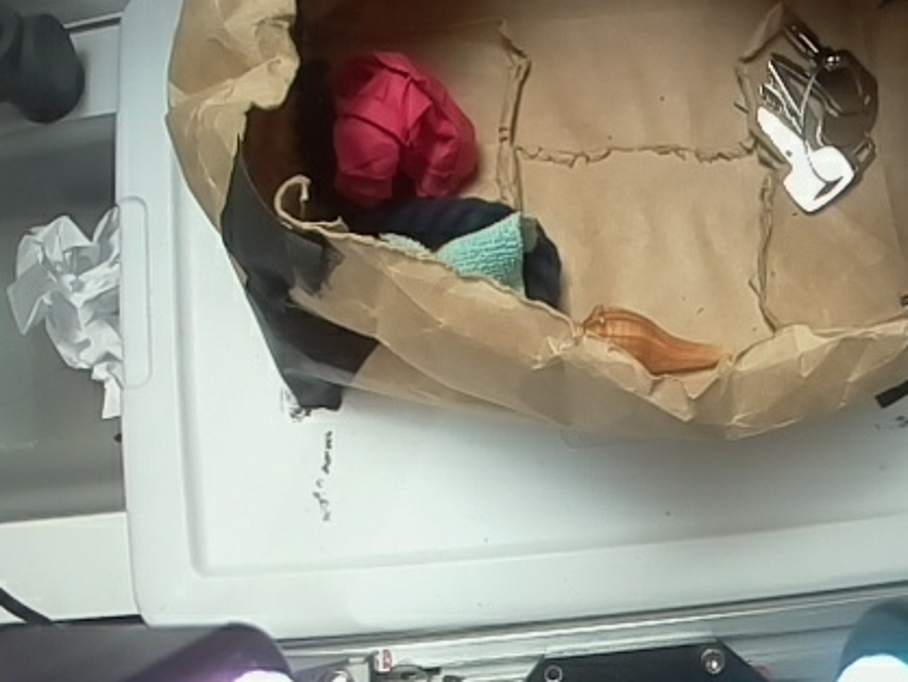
Prompt: Would a 0.08 meters slot accommodate the silver keys widthwise? (yes/no)
Response: yes

Prompt: The white lid at x=647, y=517 from the silver keys at x=815, y=123, distance in meters? Roughly is fine.
Response: 0.18

Prompt: I want to know how far the white lid is from the camera. I need it in meters. Roughly is fine.
Response: 0.28

